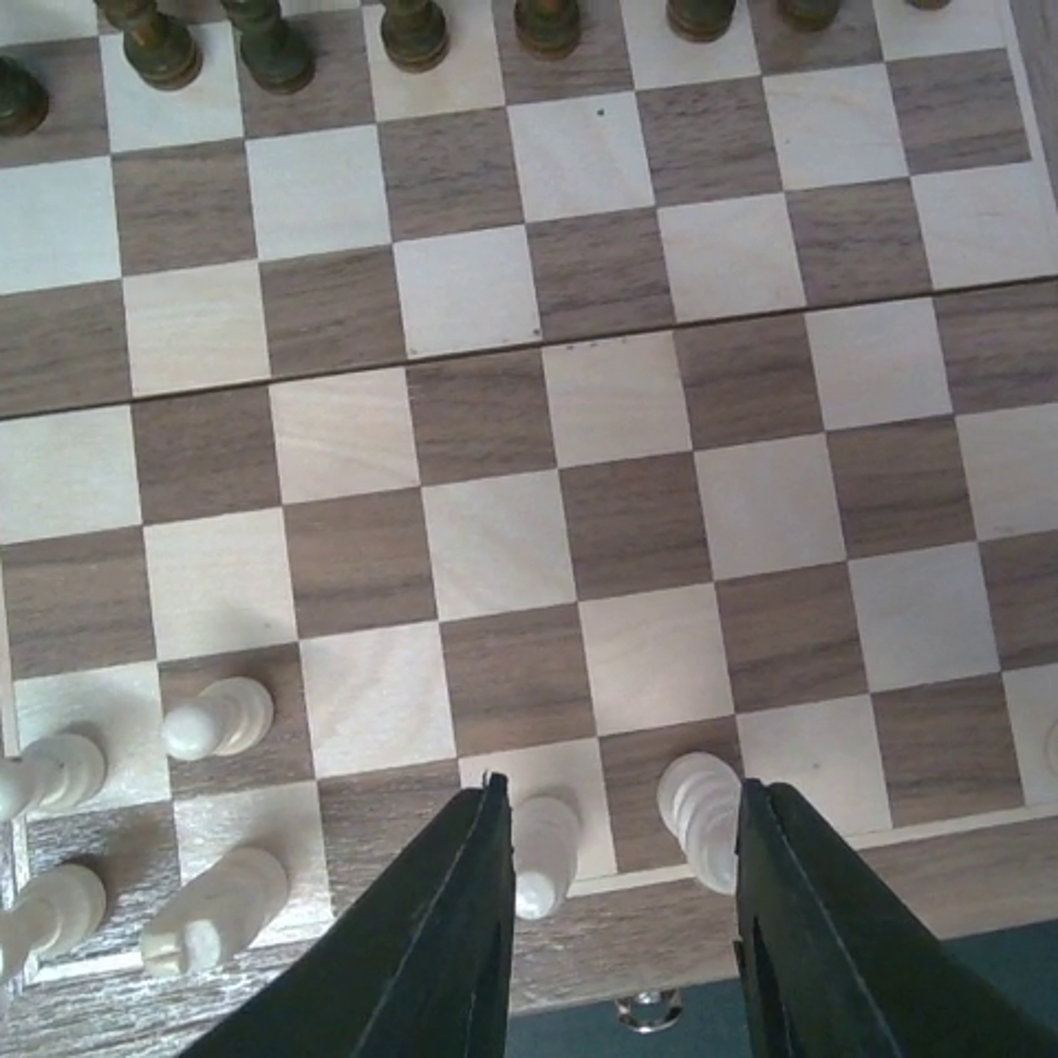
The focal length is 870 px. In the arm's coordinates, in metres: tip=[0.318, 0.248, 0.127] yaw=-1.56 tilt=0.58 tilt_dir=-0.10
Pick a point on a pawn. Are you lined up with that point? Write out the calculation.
Pawn: at (60, 772)
Going straight down, the gripper lands at: (592, 739)
Error right in the picture ~ -0.107 m
Error up in the picture ~ -0.005 m
Picture right, in the arm's axes = (cos(yaw), sin(yaw)) = (cos(-1.56), sin(-1.56)) = (0.011, -1.000)
Picture up, in the arm's axes = (-sin(yaw), cos(yaw)) = (1.000, 0.011)
Move = error right * picture right + error up * picture up = -0.107 * (0.011, -1.000) + (-0.005) * (1.000, 0.011) = (-0.006, 0.107) m
New position = tip + move = (0.318, 0.248) + (-0.006, 0.107) = (0.312, 0.355) m
Length of the move = sqrt((-0.006)**2 + 0.107**2) = 0.107 m
Lined up (within 0.02 m)? 0.107 >= 0.02, so no
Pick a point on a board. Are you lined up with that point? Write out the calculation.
Board: at (827, 549)
Going straight down, the gripper lands at: (592, 739)
Error right in the picture ~ 0.053 m
Error up in the picture ~ 0.041 m
Picture right, in the arm's axes = (cos(yaw), sin(yaw)) = (cos(-1.56), sin(-1.56)) = (0.011, -1.000)
Picture up, in the arm's axes = (-sin(yaw), cos(yaw)) = (1.000, 0.011)
Move = error right * picture right + error up * picture up = 0.053 * (0.011, -1.000) + 0.041 * (1.000, 0.011) = (0.042, -0.053) m
New position = tip + move = (0.318, 0.248) + (0.042, -0.053) = (0.360, 0.195) m
Length of the move = sqrt(0.042**2 + (-0.053)**2) = 0.068 m
Lined up (within 0.02 m)? 0.068 >= 0.02, so no
